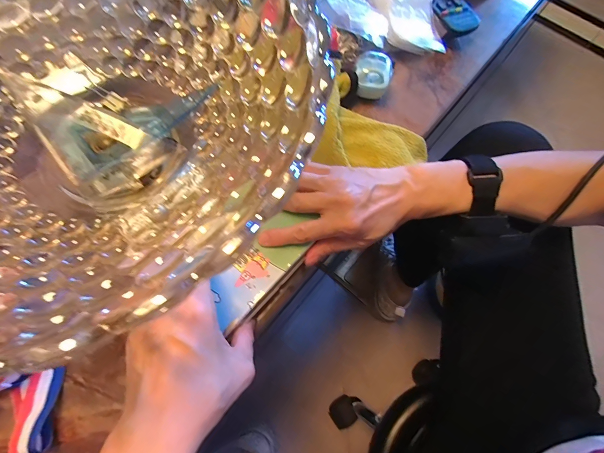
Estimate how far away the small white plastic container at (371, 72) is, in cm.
35.3
